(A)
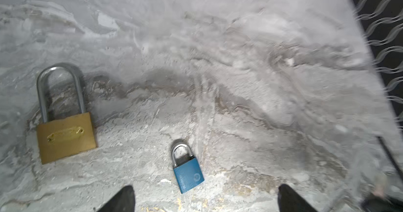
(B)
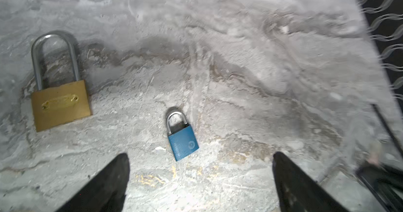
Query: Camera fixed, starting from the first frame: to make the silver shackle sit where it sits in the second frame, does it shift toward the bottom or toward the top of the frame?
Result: Toward the top.
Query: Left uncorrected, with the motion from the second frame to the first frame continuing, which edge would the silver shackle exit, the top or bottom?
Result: Bottom.
